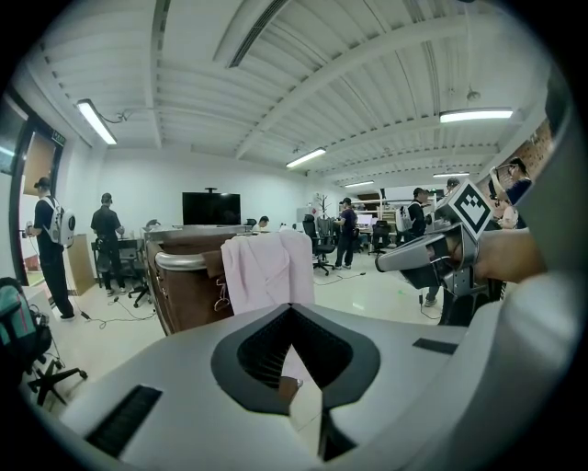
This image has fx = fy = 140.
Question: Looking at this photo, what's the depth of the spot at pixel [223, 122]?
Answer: approximately 202.0 centimetres

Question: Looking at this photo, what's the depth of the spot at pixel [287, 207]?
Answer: approximately 440.0 centimetres

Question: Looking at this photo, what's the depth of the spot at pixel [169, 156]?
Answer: approximately 223.2 centimetres

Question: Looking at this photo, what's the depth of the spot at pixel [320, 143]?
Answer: approximately 299.8 centimetres

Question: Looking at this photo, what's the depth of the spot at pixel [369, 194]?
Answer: approximately 539.7 centimetres

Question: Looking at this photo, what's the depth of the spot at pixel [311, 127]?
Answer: approximately 234.2 centimetres

